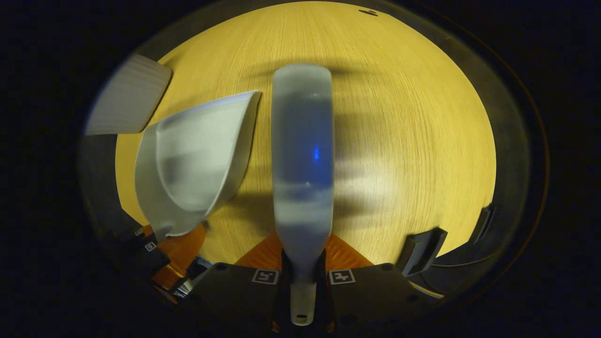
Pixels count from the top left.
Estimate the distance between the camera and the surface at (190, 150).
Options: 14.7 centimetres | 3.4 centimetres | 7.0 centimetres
14.7 centimetres
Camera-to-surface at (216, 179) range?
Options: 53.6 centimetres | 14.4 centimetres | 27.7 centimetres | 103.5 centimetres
14.4 centimetres
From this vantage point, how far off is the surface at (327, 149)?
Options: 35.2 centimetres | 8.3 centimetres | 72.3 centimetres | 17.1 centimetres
8.3 centimetres
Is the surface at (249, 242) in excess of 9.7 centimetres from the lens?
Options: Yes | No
Yes
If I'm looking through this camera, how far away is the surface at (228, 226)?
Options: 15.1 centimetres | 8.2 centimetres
15.1 centimetres
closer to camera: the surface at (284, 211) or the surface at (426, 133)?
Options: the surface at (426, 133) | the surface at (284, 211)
the surface at (284, 211)
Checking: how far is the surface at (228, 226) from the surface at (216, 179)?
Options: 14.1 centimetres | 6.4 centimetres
6.4 centimetres
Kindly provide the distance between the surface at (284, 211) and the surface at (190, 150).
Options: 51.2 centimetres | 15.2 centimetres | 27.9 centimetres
15.2 centimetres
